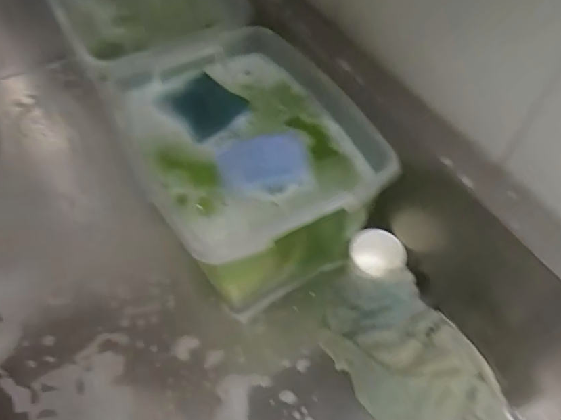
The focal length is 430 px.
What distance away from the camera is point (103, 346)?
535mm

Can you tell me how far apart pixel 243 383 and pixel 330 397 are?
0.102 meters

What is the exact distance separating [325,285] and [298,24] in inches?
17.38

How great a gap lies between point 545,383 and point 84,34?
85.2 cm

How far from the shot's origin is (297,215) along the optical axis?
42.3 cm

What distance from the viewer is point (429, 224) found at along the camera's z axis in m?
0.541

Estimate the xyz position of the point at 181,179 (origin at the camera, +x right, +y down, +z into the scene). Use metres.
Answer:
(-0.112, -0.034, 0.484)

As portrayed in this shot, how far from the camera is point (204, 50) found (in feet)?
1.993

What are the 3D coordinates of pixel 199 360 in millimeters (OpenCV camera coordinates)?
(-100, 186, 526)

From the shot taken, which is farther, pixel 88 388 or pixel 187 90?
pixel 187 90

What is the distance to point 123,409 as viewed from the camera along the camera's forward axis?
1.610ft

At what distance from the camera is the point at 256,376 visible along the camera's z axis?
1.665ft

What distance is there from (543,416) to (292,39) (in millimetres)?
665

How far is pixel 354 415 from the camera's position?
18.66 inches

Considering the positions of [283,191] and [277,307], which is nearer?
[283,191]

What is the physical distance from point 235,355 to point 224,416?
0.229 ft

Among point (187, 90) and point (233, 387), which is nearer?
point (233, 387)

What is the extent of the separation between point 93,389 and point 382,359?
0.337 meters

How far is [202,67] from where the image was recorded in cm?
59.8

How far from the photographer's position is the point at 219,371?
51.3 cm

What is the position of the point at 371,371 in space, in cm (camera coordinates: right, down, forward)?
(10.3, 18.4, 48.7)
